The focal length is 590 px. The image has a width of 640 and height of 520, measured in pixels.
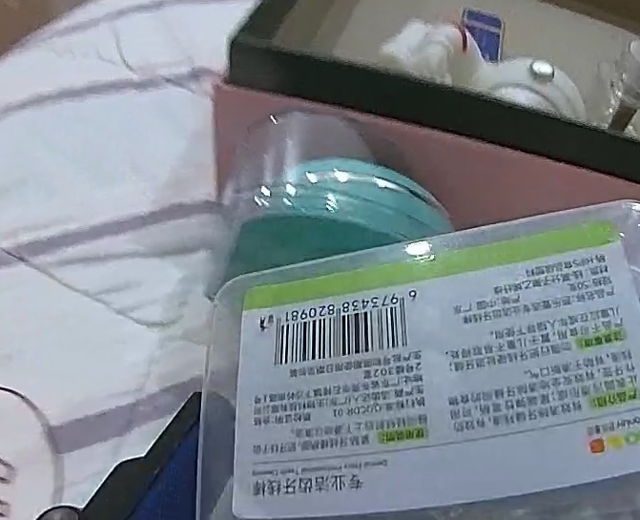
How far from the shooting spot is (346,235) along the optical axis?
13.1cm

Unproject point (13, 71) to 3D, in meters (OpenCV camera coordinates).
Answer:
(-0.136, -0.076, 0.219)

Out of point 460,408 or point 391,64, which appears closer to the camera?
point 460,408

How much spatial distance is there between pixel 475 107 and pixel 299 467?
9.7 centimetres

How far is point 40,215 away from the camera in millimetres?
173

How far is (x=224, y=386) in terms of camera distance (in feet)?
0.337

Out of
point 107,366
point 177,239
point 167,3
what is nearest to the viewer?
point 107,366

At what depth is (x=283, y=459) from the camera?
91 millimetres

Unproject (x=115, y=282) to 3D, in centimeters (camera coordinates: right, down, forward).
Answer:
(-5.9, 0.7, 16.2)

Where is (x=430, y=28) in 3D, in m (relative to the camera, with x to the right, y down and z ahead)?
(0.031, -0.070, 0.166)

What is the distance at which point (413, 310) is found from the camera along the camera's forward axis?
0.315ft

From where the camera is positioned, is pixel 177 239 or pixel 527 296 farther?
pixel 177 239

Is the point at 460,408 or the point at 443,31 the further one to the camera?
the point at 443,31

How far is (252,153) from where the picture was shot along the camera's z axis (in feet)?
0.451

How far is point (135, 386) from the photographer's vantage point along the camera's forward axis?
0.470 feet

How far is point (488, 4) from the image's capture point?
0.290 metres

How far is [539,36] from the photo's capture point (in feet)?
0.898

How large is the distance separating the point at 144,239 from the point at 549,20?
0.248 meters

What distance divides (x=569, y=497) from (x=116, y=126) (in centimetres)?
18.7

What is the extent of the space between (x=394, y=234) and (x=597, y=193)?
63 mm

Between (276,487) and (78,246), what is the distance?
109mm

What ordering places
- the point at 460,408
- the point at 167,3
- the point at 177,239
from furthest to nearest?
the point at 167,3 > the point at 177,239 > the point at 460,408

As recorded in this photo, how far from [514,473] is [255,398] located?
1.76 inches
